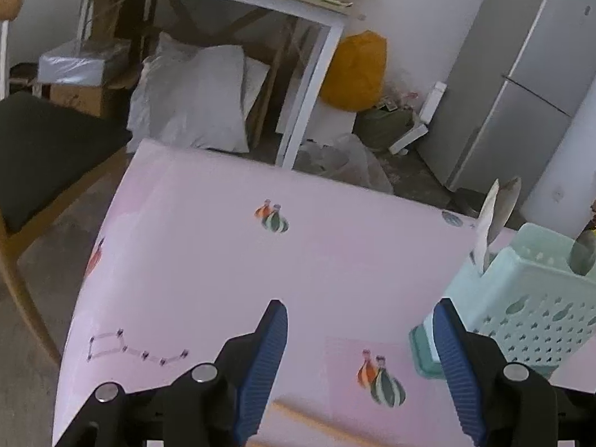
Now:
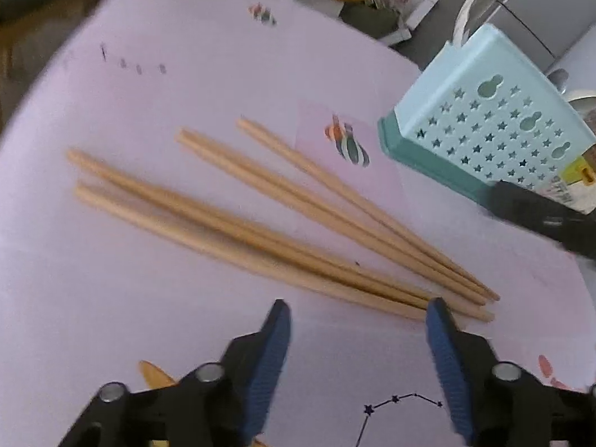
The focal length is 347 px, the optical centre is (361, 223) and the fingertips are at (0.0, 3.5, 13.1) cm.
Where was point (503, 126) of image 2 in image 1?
[535, 325]
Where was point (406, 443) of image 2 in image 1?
out of view
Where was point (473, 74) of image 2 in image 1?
[499, 303]
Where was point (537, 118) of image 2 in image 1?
[569, 308]
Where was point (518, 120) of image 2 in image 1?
[550, 316]
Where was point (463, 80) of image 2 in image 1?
[490, 310]
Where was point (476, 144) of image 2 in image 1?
[510, 346]
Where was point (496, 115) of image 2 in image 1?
[527, 321]
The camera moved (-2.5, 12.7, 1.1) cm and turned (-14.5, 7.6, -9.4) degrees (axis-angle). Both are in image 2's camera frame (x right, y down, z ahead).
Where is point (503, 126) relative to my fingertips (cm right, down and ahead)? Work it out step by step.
Match in image 1: (535, 325)
Lens distortion: too large to triangulate
Depth ≈ 29.1 cm
Right of the camera ≈ 13.0 cm
Down from the camera ≈ -8.9 cm
Offset = (right, down, depth) − fingertips = (13.0, -8.9, 29.1) − (0.0, 3.5, 13.1) = (13.0, -12.4, 16.0) cm
Is that point where the fingertips would close? no
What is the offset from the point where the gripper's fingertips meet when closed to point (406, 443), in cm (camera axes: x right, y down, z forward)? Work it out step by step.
Match in image 1: out of view, so can't triangulate
Depth ≈ 15.3 cm
Right of the camera ≈ 2.3 cm
Down from the camera ≈ 11.4 cm
Offset = (right, down, depth) − fingertips = (2.3, 11.4, 15.3) − (0.0, 3.5, 13.1) = (2.3, 7.9, 2.2) cm
Is that point where the fingertips would close? no
